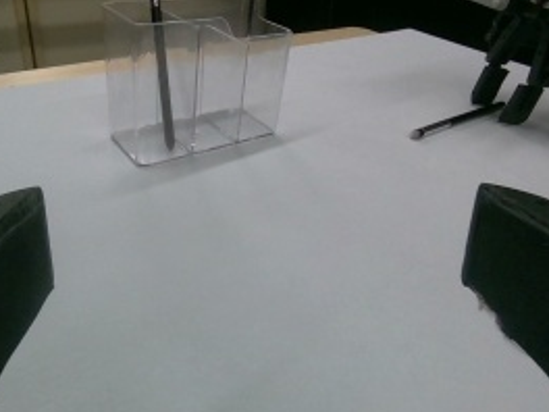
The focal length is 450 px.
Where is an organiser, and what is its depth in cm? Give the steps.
Pixel: (225, 55)
Endpoints: (106, 84), (283, 75)
Apparent size = sqrt((283 - 106)^2 + (84 - 75)^2) = 177 px
Physical size ≈ 13.2 cm
Depth = focal length * physical size / apparent size = 450 * 13.2 / 177 = 33.6 cm
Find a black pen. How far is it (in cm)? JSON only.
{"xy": [489, 109], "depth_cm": 44.3}
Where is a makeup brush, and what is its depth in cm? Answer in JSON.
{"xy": [167, 109], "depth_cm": 30.4}
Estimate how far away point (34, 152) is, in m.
0.33
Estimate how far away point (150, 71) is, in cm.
28.4
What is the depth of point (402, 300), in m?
0.23
